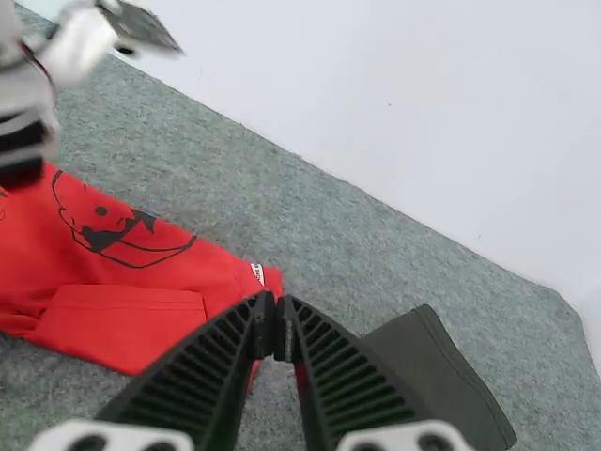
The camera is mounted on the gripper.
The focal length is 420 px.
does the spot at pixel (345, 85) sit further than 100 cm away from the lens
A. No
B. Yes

A. No

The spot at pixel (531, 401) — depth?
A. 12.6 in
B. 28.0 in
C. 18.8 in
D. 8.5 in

C. 18.8 in

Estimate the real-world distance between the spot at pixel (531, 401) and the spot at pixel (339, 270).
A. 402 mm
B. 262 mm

B. 262 mm

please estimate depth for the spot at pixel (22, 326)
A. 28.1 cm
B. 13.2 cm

A. 28.1 cm

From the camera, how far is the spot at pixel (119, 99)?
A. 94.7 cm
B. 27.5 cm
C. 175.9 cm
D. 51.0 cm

D. 51.0 cm

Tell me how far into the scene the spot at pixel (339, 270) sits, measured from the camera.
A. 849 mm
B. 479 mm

B. 479 mm

